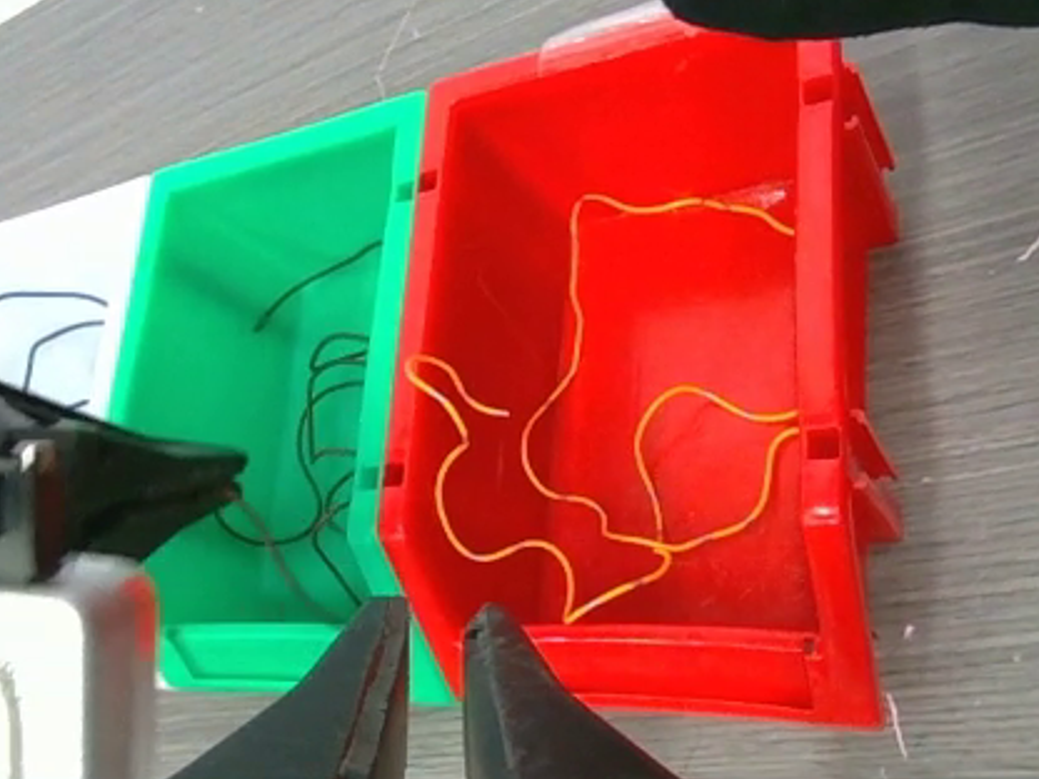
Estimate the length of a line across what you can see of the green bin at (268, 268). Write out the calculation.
Actual size ≈ 18.5 cm
Edges: (244, 689), (273, 138)
Size in pixels = √((273 − 244)² + (689 − 138)²) = 552 px
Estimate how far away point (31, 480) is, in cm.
15.5
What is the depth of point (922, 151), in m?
0.320
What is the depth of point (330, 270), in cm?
42.7
